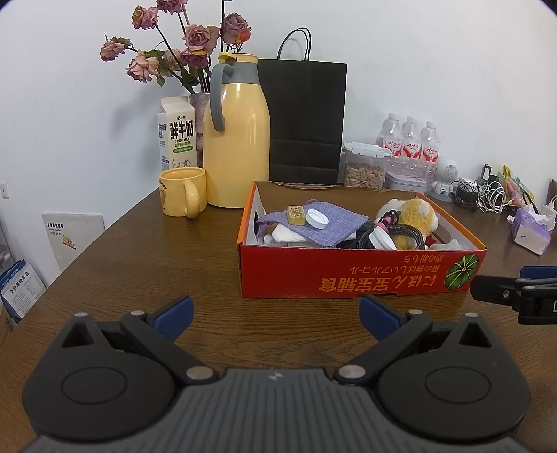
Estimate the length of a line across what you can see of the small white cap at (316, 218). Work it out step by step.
Physical span ≈ 2.9 cm
Edges: (306, 212), (326, 225)
Apparent span = √((326 − 306)² + (225 − 212)²) = 24 px
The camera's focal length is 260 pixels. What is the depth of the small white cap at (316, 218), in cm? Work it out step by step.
Distance from the camera = focal length × physical span ÷ apparent span = 260 × 2.9 ÷ 24 = 31.4 cm
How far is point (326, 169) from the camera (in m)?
0.611
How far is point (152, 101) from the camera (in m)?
0.647
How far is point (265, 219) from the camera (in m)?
0.375
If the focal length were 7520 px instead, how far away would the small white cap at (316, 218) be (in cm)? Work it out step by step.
Distance from the camera = focal length × physical span ÷ apparent span = 7520 × 2.9 ÷ 24 = 908.7 cm
